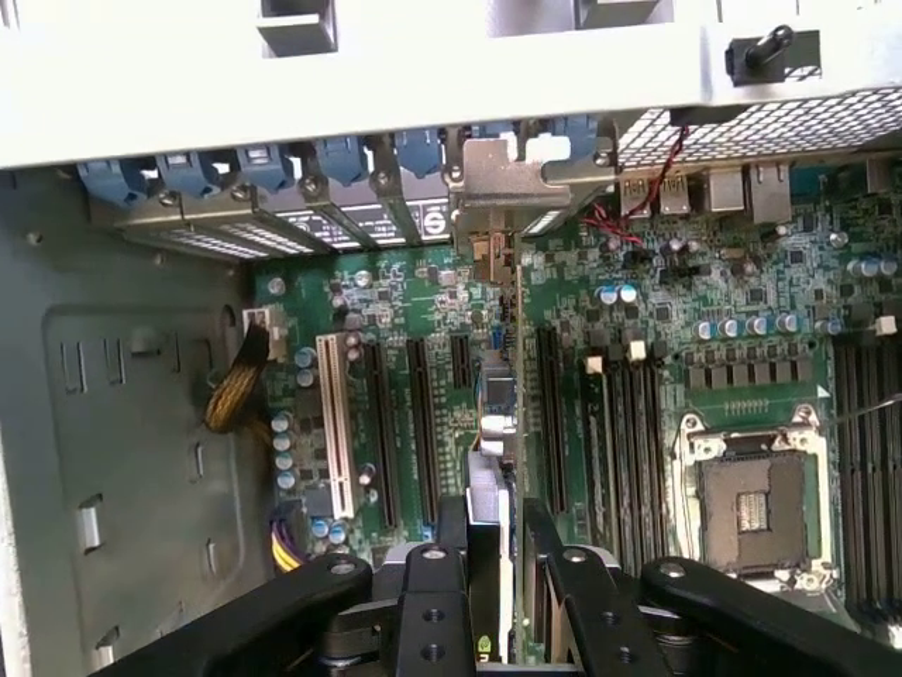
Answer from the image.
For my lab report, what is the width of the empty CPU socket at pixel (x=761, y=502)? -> 4.8 centimetres.
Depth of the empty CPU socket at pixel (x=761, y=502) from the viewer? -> 26.9 centimetres.
